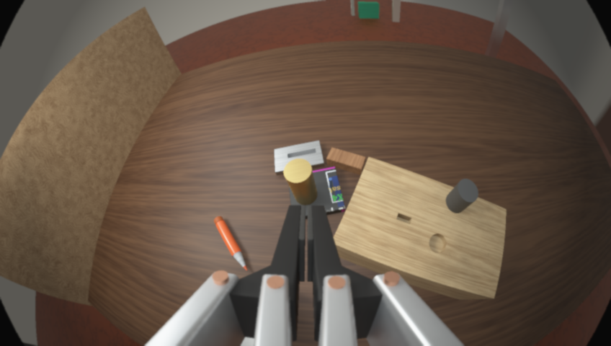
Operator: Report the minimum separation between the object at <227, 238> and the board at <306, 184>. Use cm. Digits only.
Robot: 8
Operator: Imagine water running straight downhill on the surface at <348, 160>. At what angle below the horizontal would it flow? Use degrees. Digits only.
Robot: 1
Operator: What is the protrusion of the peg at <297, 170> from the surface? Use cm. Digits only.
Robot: 6
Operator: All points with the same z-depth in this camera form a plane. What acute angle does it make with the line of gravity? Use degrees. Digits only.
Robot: 57
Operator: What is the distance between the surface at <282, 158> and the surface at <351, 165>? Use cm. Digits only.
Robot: 11
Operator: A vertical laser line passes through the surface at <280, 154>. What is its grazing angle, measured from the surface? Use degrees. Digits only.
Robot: 90
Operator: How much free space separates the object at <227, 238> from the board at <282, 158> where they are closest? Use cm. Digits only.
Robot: 11
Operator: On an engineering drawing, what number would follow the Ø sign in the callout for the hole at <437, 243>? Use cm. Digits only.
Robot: 2
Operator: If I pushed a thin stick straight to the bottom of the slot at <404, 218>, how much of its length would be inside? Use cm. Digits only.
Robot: 1
